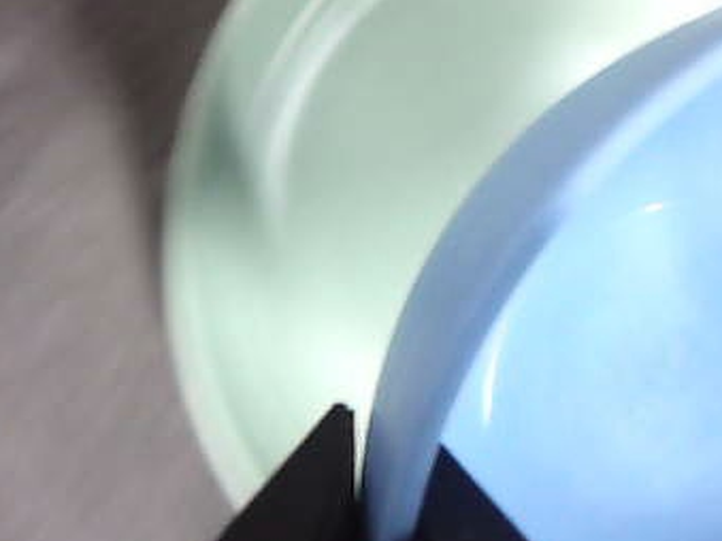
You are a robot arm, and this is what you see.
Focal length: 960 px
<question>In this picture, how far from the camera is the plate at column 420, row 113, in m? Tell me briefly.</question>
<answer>The range from the camera to the plate at column 420, row 113 is 0.232 m.</answer>
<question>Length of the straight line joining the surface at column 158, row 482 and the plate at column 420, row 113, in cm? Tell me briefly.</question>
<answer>Straight-line distance, the surface at column 158, row 482 to the plate at column 420, row 113: 10.6 cm.</answer>
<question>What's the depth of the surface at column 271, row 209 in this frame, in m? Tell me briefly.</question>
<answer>The estimated depth of the surface at column 271, row 209 from the camera is 0.219 m.</answer>
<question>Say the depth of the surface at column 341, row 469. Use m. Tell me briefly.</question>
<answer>The camera sees the surface at column 341, row 469 at a depth of 0.103 m.</answer>
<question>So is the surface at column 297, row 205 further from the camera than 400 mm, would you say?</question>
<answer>no</answer>
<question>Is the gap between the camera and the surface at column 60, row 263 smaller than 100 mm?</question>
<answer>no</answer>
